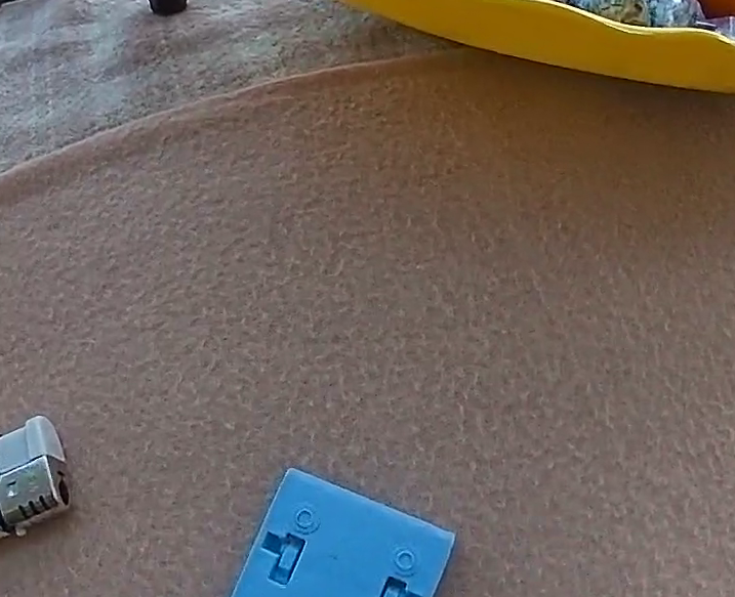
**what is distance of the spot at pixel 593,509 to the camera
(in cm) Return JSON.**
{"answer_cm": 12.6}

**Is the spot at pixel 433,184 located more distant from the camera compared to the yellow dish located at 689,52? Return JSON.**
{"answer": true}

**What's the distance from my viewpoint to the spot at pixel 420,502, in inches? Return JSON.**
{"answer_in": 5.0}

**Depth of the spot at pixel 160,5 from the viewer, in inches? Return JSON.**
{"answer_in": 8.1}

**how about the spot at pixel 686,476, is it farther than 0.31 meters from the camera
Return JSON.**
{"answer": false}

